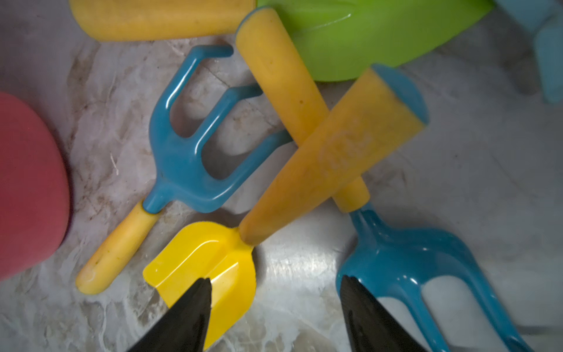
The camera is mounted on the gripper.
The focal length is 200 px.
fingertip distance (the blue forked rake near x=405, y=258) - 70 mm.
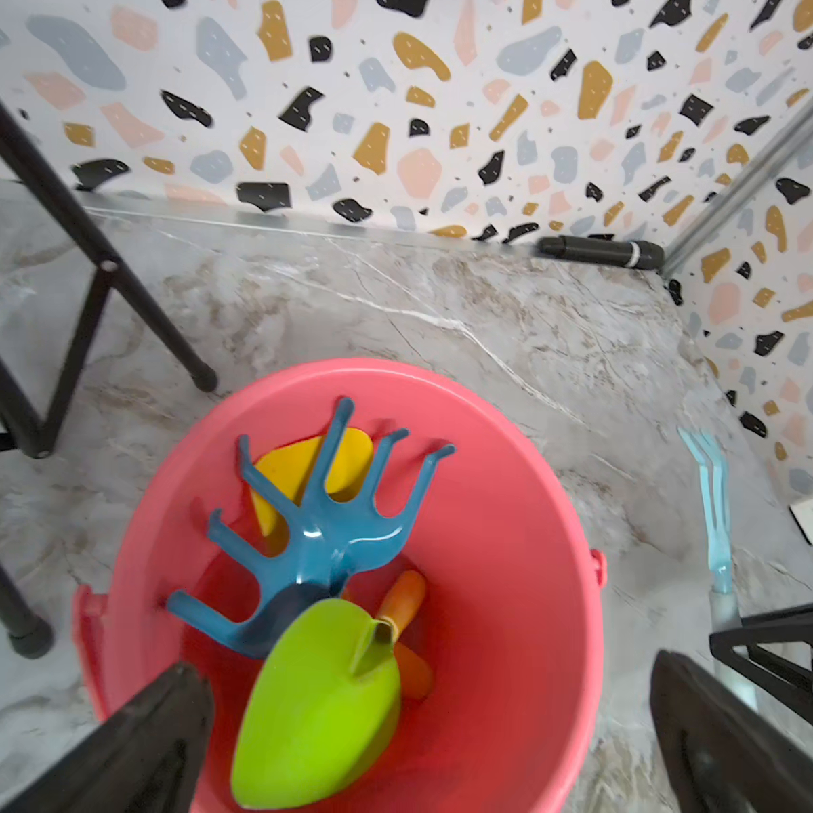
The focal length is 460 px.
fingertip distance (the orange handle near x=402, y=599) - 229 mm.
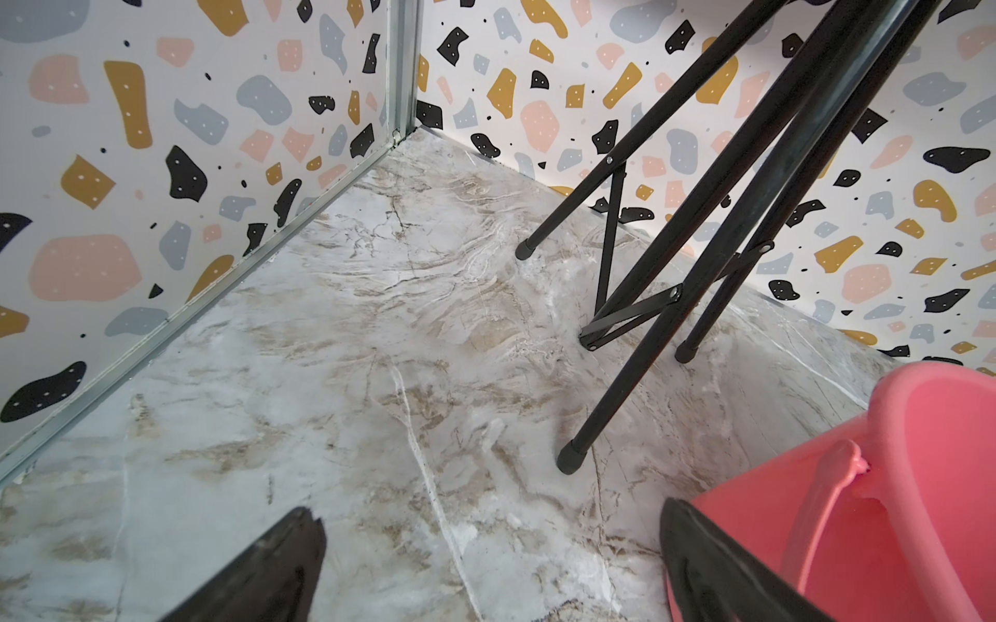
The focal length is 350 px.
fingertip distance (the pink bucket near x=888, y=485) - 154 mm.
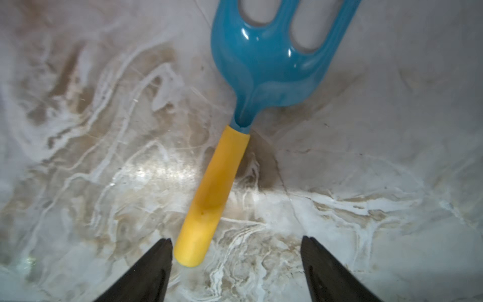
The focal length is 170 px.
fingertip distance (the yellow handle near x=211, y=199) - 31 mm.
